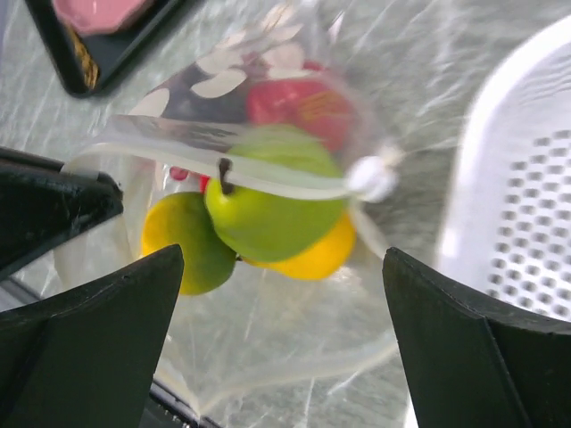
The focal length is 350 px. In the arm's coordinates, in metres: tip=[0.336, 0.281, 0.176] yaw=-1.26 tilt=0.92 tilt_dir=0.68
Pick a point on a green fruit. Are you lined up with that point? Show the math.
Green fruit: at (179, 218)
Going straight down, the gripper lands at: (373, 227)
Offset right in the image ≈ -0.091 m
Offset up in the image ≈ 0.011 m
Image right, in the arm's axes = (cos(yaw), sin(yaw)) = (cos(-1.26), sin(-1.26)) = (0.306, -0.952)
Image up, in the arm's axes = (-sin(yaw), cos(yaw)) = (0.952, 0.306)
Move = offset right · image right + offset up · image up = -0.091 · (0.306, -0.952) + 0.011 · (0.952, 0.306) = (-0.017, 0.090) m
Target = tip + move = (0.336, 0.281) + (-0.017, 0.090) = (0.319, 0.371) m
Length of the move = √((-0.017)² + 0.090²) = 0.092 m
Lined up (within 0.02 m)? 0.092 ≥ 0.02, so no
